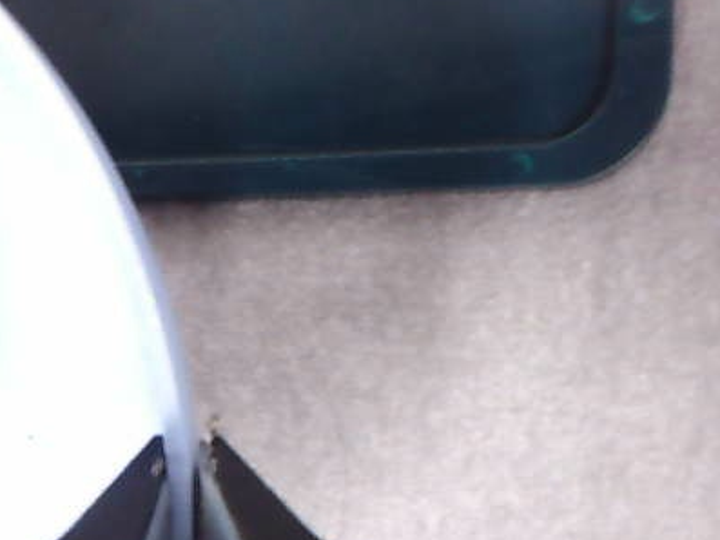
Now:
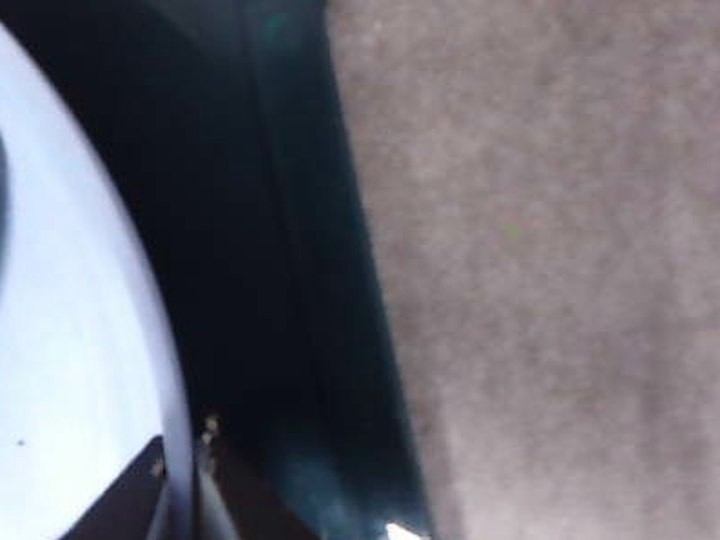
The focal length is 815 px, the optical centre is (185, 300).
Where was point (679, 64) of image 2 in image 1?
out of view
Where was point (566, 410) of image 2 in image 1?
out of view
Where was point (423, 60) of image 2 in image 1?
out of view
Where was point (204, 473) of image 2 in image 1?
on the gripper
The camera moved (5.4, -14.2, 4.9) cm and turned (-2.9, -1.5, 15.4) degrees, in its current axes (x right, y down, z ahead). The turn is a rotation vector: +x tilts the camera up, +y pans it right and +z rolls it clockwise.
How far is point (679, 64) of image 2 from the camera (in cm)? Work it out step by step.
Match in image 1: out of view, so can't triangulate
Depth ≈ 11.1 cm
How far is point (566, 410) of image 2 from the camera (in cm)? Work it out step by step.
Match in image 1: out of view, so can't triangulate
Depth ≈ 12.5 cm
